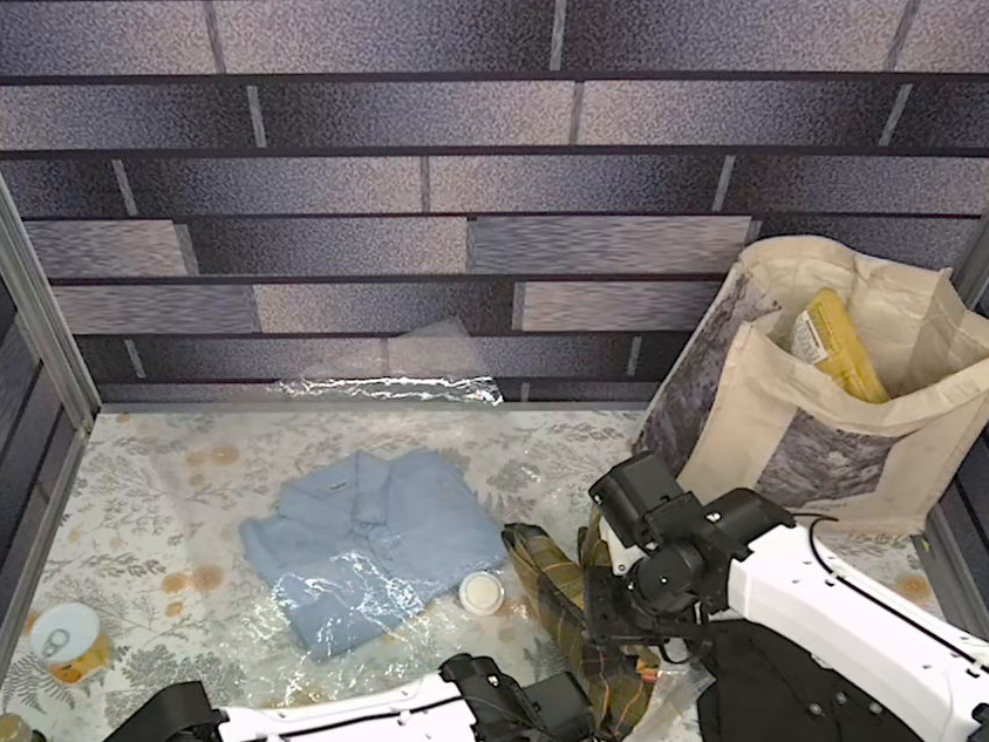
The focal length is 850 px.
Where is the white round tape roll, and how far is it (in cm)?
(63, 634), 93.4 cm
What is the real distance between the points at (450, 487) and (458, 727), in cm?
56.4
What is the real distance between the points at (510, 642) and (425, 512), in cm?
20.2
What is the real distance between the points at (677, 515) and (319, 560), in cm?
49.2
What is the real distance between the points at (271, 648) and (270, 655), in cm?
0.8
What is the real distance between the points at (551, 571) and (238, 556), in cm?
41.6
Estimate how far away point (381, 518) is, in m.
1.075
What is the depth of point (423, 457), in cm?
115.9
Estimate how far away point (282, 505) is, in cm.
111.1
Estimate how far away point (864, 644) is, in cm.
51.8
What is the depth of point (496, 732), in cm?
58.2
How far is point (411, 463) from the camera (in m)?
1.153
